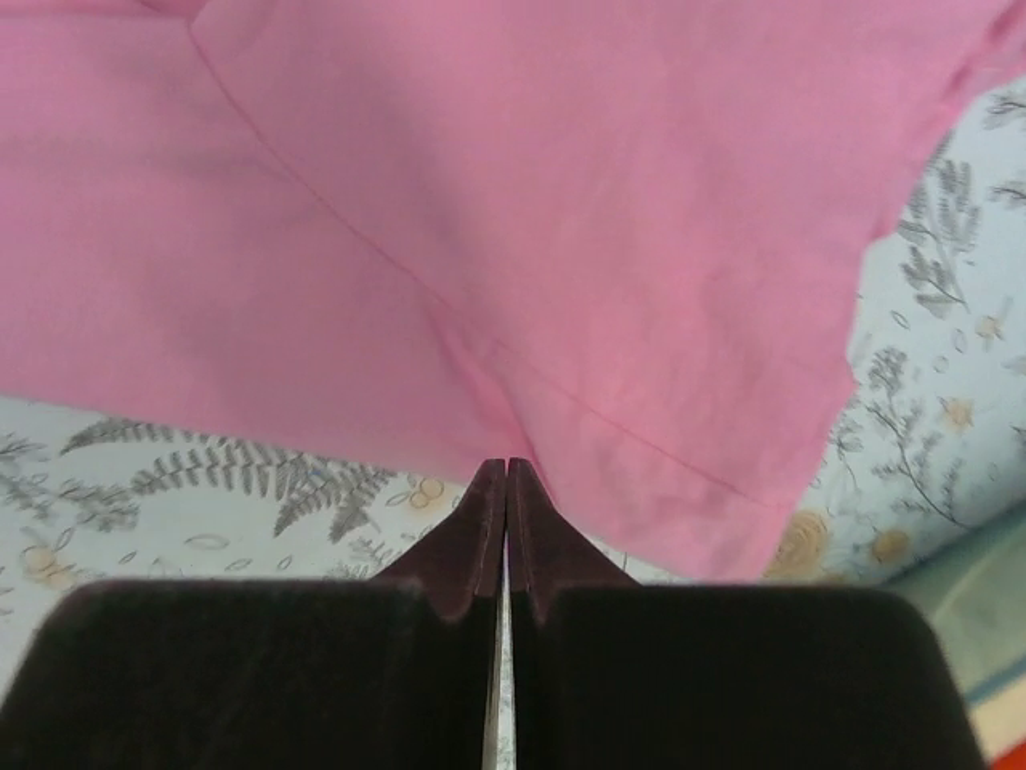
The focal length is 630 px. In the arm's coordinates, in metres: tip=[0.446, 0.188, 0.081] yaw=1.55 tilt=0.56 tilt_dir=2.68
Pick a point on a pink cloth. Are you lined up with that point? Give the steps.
Pink cloth: pixel (436, 236)
Spot straight below the gripper: (461, 385)
Gap right in the image ≈ -0.006 m
Gap up in the image ≈ 0.047 m
Image right, in the arm's axes = (cos(yaw), sin(yaw)) = (cos(1.55), sin(1.55)) = (0.021, 1.000)
Image up, in the arm's axes = (-sin(yaw), cos(yaw)) = (-1.000, 0.021)
Move = gap right * image right + gap up * image up = -0.006 * (0.021, 1.000) + 0.047 * (-1.000, 0.021) = (-0.047, -0.005) m
Goal = tip + move = (0.446, 0.188) + (-0.047, -0.005) = (0.399, 0.183) m
Length of the move = sqrt((-0.047)^2 + (-0.005)^2) = 0.047 m
Lined up (within 0.02 m)? 0.047 >= 0.02, so no
